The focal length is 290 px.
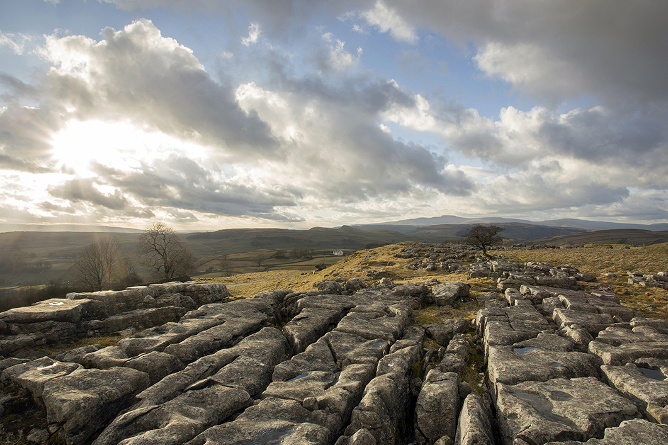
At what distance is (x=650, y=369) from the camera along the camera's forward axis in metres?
10.4

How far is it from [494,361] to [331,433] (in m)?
7.59

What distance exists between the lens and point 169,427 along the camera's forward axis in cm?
918

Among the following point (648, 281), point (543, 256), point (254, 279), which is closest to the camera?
point (648, 281)

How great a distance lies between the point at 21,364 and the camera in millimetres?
13668

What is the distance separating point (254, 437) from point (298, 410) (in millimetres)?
1657

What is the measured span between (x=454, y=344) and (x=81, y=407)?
51.1ft

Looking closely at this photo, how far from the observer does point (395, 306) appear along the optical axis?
20477 mm

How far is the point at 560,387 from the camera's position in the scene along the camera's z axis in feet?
31.7

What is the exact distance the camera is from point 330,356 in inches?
562

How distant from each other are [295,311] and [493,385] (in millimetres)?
13653

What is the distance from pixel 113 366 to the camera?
13.4 metres

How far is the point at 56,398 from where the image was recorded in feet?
35.7

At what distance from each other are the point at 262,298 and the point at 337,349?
10197mm

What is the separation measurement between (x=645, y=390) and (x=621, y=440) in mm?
3397

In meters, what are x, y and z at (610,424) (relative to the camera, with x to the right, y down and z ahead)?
(8.05, 5.92, 7.80)

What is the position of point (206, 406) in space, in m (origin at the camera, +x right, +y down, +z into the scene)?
(-4.35, 6.51, 10.46)

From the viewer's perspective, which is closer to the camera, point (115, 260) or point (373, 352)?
point (373, 352)

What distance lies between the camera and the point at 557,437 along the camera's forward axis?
740cm

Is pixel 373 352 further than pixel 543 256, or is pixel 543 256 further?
pixel 543 256

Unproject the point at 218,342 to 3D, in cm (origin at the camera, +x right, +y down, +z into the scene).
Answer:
(-598, 646, 1580)

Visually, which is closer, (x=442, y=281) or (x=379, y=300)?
(x=379, y=300)

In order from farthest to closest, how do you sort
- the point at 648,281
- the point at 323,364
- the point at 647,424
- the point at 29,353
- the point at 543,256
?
the point at 543,256, the point at 648,281, the point at 29,353, the point at 323,364, the point at 647,424
